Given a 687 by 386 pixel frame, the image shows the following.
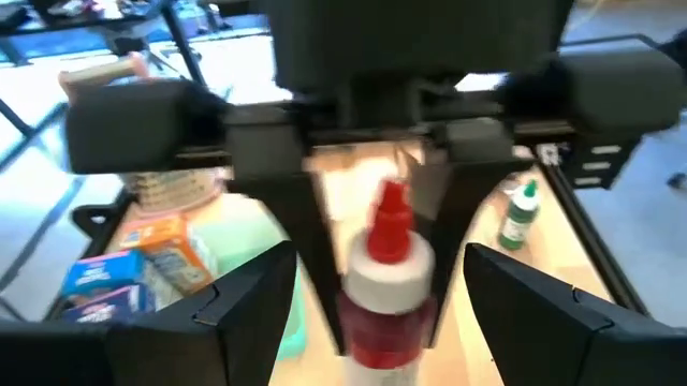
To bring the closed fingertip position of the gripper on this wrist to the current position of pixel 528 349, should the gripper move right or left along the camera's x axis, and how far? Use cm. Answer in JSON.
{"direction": "right", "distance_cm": 2.9}

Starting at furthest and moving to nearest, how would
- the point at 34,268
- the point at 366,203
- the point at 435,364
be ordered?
the point at 34,268 > the point at 366,203 > the point at 435,364

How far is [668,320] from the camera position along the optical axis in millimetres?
1157

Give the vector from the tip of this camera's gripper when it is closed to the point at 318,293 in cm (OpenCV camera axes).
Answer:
(-2.0, 1.6, 1.6)

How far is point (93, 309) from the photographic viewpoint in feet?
1.10

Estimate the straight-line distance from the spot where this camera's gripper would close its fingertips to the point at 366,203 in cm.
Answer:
45.4

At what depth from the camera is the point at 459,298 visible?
0.44 meters

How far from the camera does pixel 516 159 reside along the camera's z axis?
4.22 inches

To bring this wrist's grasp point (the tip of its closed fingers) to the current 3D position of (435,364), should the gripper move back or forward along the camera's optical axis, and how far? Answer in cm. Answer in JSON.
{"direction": "forward", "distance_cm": 27.9}

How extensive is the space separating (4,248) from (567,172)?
241.7 cm

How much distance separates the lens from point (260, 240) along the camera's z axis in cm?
52.6

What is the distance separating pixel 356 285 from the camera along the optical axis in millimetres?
106

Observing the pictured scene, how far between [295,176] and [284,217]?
18mm

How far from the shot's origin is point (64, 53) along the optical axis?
3.11 m

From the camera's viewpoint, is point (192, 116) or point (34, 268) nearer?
point (192, 116)

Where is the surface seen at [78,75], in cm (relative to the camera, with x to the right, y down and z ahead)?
(-35.5, -16.1, 45.6)

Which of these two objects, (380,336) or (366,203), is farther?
(366,203)

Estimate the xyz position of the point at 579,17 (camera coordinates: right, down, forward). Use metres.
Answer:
(1.906, -1.471, 2.818)

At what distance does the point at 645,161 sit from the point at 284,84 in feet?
6.99

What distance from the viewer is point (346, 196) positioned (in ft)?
1.89

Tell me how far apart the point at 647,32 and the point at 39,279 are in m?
4.06

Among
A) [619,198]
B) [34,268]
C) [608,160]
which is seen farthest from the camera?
[34,268]

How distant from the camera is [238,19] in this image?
990 mm

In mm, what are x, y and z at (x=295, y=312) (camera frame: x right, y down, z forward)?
(-66, 149, 447)

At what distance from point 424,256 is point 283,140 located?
56mm

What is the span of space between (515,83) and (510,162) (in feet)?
0.12

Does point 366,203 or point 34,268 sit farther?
point 34,268
